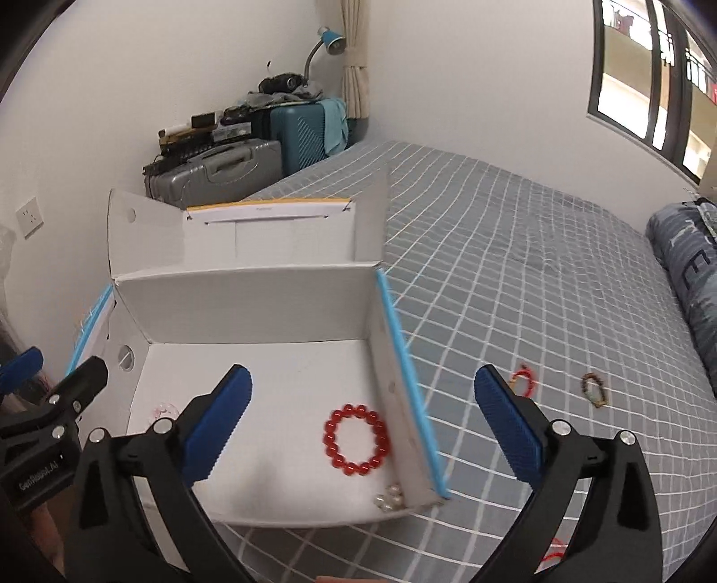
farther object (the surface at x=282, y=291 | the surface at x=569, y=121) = the surface at x=569, y=121
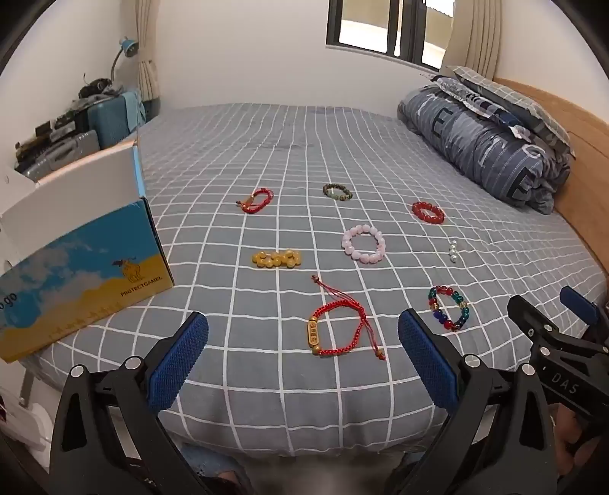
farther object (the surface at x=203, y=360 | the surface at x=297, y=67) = the surface at x=297, y=67
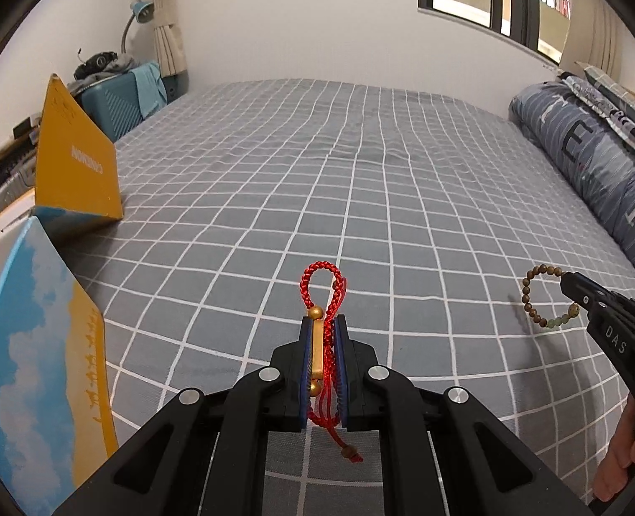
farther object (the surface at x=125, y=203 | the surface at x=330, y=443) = the surface at x=125, y=203
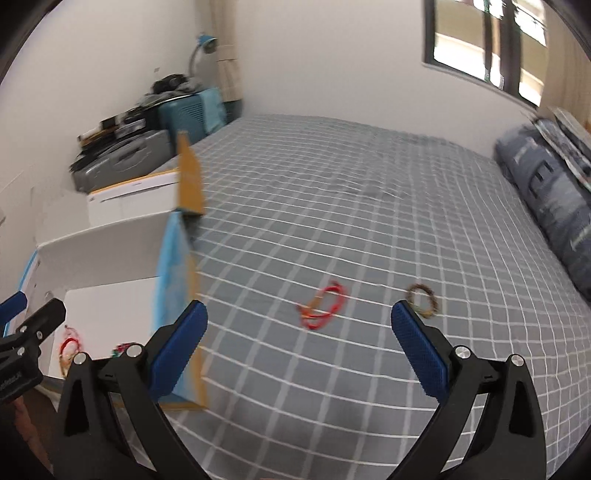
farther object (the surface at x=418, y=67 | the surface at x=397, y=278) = the surface at x=418, y=67
